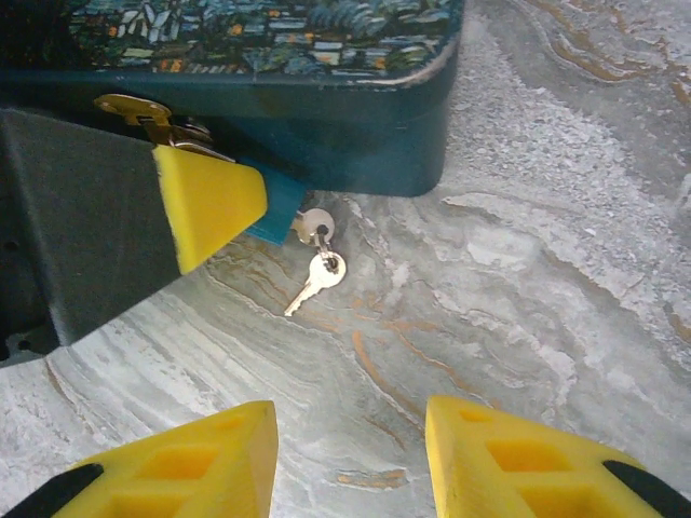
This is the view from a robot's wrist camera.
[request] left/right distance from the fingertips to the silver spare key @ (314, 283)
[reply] 14 millimetres left
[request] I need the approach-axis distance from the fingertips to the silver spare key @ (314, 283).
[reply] 73 millimetres
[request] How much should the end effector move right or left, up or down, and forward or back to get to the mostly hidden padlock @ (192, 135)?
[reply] 44 millimetres left, 52 millimetres up, 52 millimetres forward
